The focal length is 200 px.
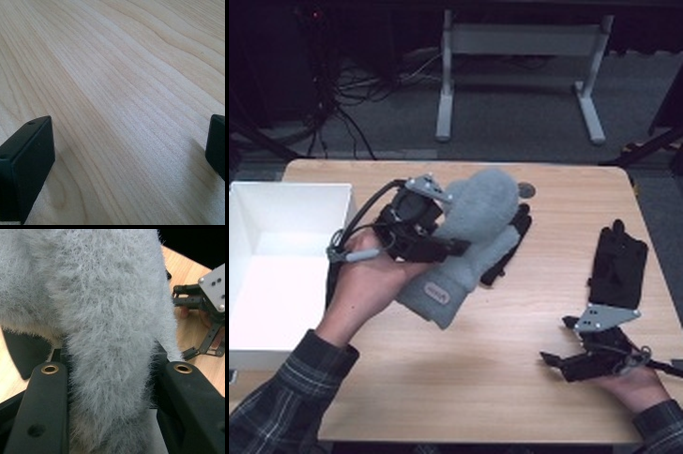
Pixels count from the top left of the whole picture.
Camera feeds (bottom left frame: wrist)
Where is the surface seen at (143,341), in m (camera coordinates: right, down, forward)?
(0.012, 0.000, 0.081)

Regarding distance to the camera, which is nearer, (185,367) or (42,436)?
(42,436)

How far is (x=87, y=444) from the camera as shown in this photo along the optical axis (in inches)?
2.95

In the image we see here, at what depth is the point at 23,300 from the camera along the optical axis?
0.091m

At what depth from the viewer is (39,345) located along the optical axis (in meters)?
0.307

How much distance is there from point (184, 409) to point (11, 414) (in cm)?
5.5

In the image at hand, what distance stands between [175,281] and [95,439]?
1.376 feet

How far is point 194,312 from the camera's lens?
1.350ft

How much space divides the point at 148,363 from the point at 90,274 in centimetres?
4.2

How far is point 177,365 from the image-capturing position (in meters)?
0.082

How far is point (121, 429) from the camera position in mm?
77

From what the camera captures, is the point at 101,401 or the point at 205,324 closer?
the point at 101,401

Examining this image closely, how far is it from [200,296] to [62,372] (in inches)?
12.20

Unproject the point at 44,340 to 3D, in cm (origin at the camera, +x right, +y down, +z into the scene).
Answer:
(-10.7, -0.2, 31.2)

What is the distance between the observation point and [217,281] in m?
0.271

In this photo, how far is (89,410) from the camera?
7.5 cm

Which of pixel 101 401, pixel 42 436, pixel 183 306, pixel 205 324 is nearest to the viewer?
pixel 42 436
